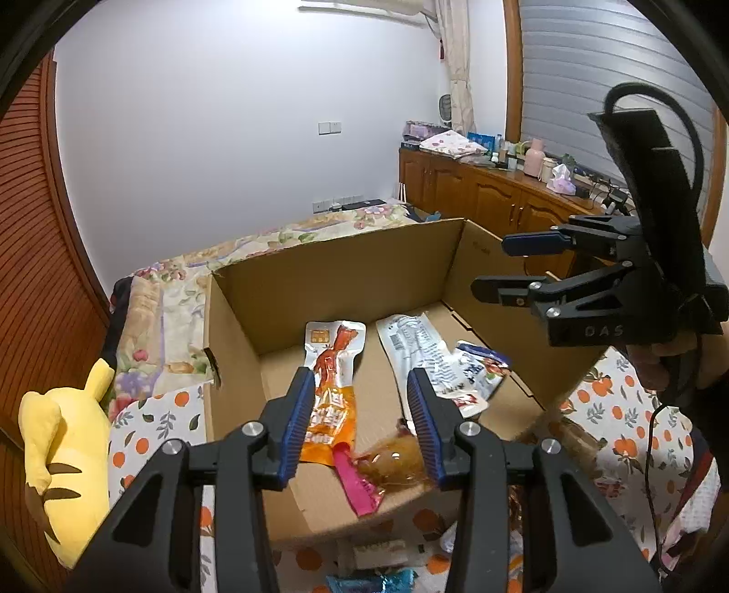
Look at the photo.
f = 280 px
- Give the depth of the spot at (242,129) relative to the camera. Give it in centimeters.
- approx. 142.2cm
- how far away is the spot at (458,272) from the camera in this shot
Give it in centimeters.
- approx. 35.0cm
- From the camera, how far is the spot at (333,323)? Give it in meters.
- approx. 0.323m
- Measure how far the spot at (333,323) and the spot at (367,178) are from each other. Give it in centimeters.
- approx. 201.2cm
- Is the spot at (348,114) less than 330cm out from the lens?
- yep
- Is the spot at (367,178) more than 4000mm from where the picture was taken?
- nope
